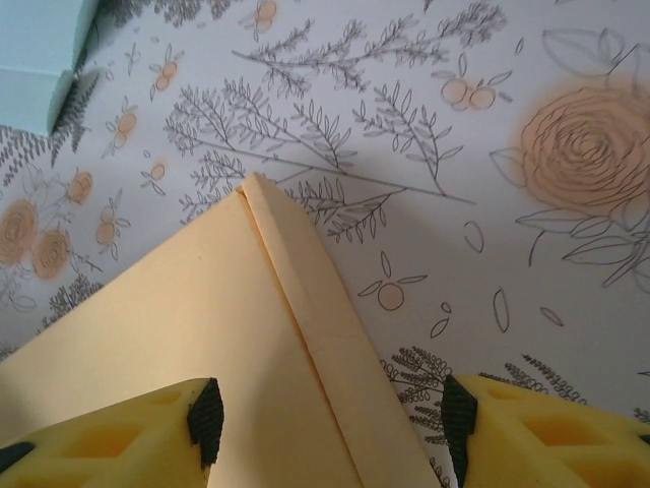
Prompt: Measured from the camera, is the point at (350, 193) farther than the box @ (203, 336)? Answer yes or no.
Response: yes

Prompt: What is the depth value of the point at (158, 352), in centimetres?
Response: The point at (158, 352) sits about 11.7 centimetres away.

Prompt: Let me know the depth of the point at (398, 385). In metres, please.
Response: It's about 0.128 metres away.

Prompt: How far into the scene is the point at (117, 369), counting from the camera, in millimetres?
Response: The camera is 122 millimetres from the point at (117, 369).

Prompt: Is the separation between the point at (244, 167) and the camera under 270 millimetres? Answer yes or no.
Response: yes

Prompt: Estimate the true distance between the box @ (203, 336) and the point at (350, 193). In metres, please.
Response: ~0.074 metres

